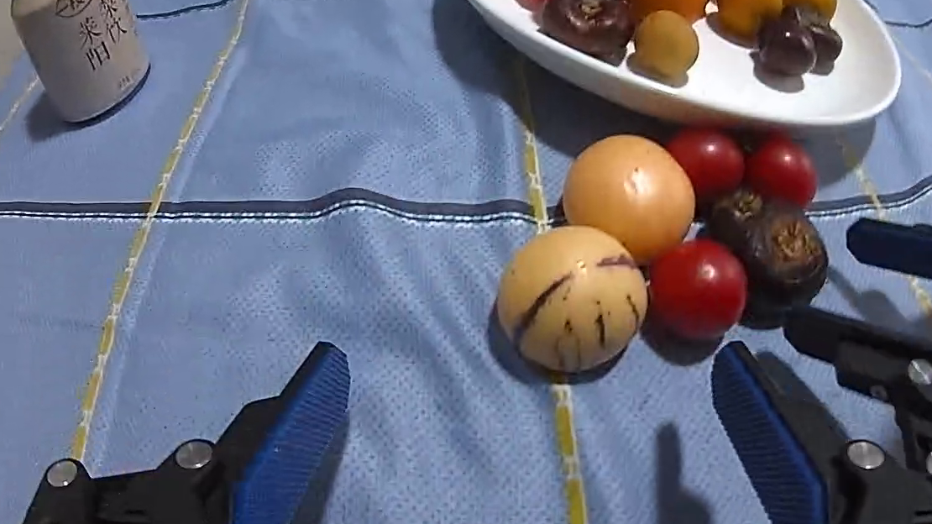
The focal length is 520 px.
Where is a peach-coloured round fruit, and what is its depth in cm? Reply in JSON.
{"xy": [630, 198], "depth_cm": 15.5}
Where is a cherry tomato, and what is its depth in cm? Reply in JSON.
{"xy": [699, 288], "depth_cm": 13.7}
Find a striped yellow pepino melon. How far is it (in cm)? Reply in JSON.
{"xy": [573, 301], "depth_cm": 12.7}
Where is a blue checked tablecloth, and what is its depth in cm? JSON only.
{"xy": [285, 165], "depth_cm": 18.5}
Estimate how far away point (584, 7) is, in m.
0.21
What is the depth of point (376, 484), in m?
0.12
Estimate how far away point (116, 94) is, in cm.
19.6
